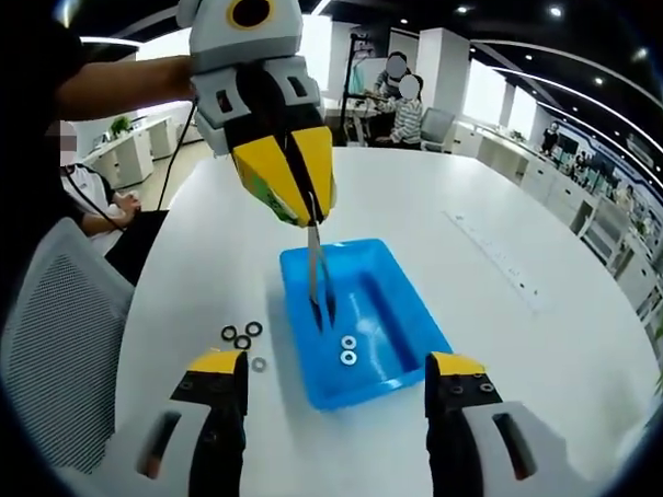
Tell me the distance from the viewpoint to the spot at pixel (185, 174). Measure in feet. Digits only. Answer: 7.7
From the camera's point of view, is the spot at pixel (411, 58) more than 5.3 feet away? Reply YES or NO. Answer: YES
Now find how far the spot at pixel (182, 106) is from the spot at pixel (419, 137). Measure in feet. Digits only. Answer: 12.9
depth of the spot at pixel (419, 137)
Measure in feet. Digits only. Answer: 6.3
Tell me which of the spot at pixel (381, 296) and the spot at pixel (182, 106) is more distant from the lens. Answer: spot at pixel (182, 106)
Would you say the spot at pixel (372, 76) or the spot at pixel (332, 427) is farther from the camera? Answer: spot at pixel (372, 76)
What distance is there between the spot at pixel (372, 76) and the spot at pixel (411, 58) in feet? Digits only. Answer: 9.5
